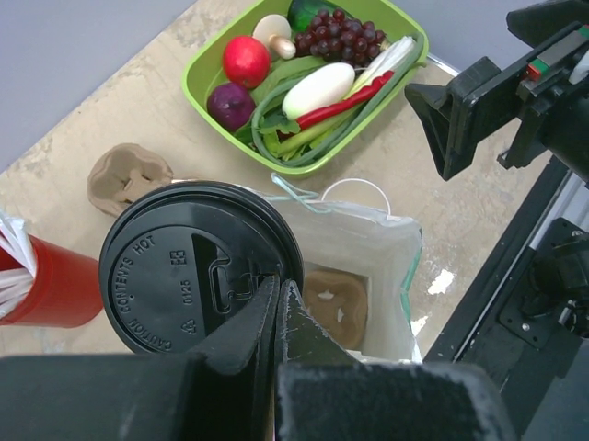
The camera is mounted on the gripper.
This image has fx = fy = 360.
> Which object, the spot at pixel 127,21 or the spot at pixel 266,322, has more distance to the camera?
The spot at pixel 127,21, by depth.
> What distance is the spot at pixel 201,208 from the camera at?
The spot at pixel 201,208 sits about 0.138 m away.
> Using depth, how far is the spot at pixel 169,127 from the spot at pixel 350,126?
0.310 m or so.
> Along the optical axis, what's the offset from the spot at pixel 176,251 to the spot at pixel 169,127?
The spot at pixel 169,127 sits 0.472 m further back.
